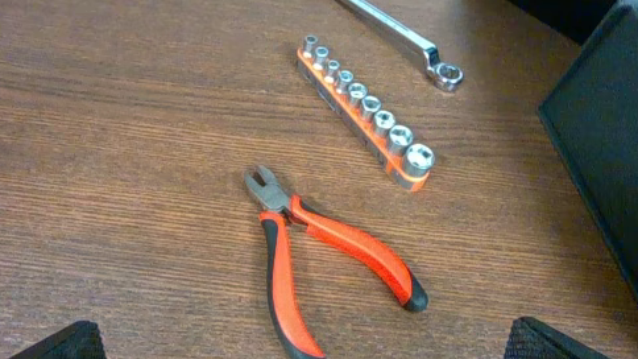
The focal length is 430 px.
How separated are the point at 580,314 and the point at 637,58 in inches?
5.27

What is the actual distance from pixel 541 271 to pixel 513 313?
0.104 ft

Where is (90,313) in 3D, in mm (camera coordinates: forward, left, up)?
(184, 101, -59)

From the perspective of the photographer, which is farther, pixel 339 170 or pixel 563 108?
pixel 563 108

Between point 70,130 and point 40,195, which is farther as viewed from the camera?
point 70,130

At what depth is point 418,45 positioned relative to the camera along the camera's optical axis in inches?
11.69

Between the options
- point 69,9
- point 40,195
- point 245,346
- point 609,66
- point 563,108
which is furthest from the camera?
point 69,9

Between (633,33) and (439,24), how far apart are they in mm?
140

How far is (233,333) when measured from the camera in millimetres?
188

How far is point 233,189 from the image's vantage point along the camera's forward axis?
0.230 meters

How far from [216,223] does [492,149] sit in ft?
0.572

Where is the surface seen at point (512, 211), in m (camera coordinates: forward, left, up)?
(0.245, -0.110, -0.019)

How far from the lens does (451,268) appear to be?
22.1cm

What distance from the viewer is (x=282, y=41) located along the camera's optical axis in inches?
11.91

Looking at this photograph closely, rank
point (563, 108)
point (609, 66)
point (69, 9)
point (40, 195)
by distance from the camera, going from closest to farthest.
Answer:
point (40, 195), point (609, 66), point (563, 108), point (69, 9)

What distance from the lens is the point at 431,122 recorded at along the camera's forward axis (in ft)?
0.910

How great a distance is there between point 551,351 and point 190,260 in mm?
164

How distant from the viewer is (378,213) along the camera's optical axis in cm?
23.4

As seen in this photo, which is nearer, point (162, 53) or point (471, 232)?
point (471, 232)

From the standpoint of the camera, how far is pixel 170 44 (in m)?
0.287

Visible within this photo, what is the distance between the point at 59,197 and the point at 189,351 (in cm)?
10.5

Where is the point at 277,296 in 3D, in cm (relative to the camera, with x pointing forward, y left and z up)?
(18.8, 1.8, -5.2)

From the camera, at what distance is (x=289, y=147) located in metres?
0.251
